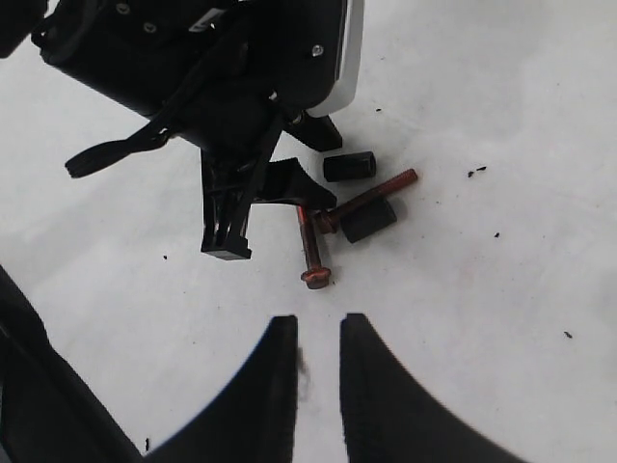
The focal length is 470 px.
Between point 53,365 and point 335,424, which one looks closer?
point 335,424

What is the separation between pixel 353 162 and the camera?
0.307 meters

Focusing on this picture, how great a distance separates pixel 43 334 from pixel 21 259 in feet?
0.276

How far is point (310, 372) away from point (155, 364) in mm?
126

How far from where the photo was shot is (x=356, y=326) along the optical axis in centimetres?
11.2

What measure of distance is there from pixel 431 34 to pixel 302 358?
227 millimetres

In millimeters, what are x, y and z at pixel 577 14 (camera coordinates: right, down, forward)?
(151, -113, 274)

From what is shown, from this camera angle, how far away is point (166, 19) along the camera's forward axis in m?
0.167

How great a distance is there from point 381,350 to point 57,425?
1.183ft

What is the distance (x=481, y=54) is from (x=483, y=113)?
0.038 m

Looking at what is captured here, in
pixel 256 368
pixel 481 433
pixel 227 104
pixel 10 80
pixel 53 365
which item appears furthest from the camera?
pixel 10 80

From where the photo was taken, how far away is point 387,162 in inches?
12.17

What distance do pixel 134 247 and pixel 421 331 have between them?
0.791 feet

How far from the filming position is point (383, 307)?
290 millimetres

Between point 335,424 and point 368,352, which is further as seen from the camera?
point 335,424

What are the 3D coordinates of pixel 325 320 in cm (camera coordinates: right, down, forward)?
(0.7, 7.0, 30.4)

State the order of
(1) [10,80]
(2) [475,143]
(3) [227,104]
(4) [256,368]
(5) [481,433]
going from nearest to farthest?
(4) [256,368] → (3) [227,104] → (5) [481,433] → (2) [475,143] → (1) [10,80]

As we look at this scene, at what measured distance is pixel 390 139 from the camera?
310 mm

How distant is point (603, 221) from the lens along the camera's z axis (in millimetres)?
249

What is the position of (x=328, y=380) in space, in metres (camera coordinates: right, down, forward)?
(0.008, 0.105, 0.294)

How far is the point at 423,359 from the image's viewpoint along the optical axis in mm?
273

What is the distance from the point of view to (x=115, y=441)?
0.342m

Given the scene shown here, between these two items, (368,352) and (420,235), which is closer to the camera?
(368,352)
